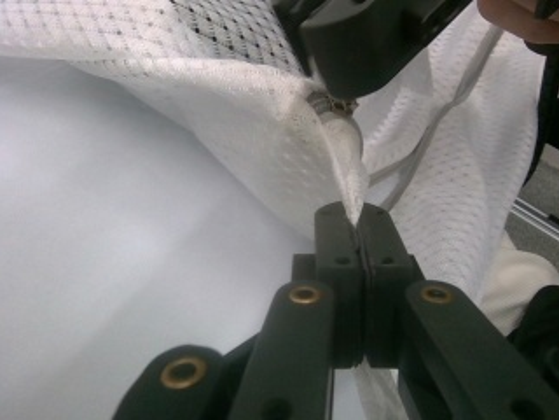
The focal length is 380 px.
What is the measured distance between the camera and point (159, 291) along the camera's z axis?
0.150 metres

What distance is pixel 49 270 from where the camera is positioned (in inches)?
5.78

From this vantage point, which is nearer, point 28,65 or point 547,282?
point 28,65

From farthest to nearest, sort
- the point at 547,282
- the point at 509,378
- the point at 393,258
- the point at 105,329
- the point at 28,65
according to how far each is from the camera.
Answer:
the point at 547,282, the point at 28,65, the point at 105,329, the point at 393,258, the point at 509,378

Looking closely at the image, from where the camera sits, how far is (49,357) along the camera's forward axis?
5.15 inches

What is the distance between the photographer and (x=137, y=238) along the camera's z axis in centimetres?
16.0

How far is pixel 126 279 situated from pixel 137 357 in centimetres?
3.0

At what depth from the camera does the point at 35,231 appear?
0.154 m

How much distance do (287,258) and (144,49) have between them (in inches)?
3.99

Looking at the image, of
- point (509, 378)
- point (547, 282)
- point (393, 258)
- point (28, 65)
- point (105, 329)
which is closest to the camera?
point (509, 378)

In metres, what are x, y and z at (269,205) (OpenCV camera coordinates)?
(-0.004, -0.002, 0.171)

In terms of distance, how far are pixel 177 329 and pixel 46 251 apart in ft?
0.193

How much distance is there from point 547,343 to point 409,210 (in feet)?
0.572

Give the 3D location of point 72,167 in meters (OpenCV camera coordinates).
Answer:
(-0.090, -0.019, 0.173)

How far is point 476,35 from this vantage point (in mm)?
245

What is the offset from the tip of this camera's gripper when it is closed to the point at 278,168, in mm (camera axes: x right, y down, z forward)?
(-20, -22, 30)

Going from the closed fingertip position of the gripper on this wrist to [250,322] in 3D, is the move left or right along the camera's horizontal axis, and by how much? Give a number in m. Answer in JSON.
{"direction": "left", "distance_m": 0.031}

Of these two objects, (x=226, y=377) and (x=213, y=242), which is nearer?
(x=226, y=377)

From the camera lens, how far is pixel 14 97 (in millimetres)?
188

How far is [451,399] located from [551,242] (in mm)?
1390

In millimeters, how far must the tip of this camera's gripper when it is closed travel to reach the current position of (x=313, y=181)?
28

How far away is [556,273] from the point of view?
0.328 meters

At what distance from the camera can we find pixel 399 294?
0.075 m

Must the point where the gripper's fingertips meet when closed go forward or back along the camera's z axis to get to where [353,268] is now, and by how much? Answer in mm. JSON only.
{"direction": "back", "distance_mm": 33}

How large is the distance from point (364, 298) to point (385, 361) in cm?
1.4

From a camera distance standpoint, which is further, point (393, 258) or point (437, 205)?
point (437, 205)

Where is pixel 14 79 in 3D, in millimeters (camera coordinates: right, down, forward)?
(-128, -63, 193)
